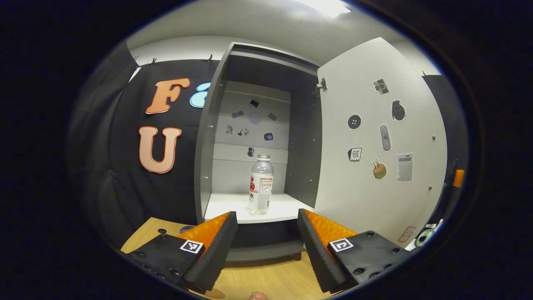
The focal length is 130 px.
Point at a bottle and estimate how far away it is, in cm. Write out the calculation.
Position in the image: (261, 178)
Opposite edges: (250, 184), (272, 186)
Size in the image = √((272 - 250)² + (186 - 184)²) = 22 px
Physical size ≈ 6.1 cm
Depth = focal length × physical size / size in the image = 130 × 6.1 / 22 = 36.0 cm
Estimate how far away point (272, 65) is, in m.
0.408
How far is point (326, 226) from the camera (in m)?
0.098
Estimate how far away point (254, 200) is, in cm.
35.7
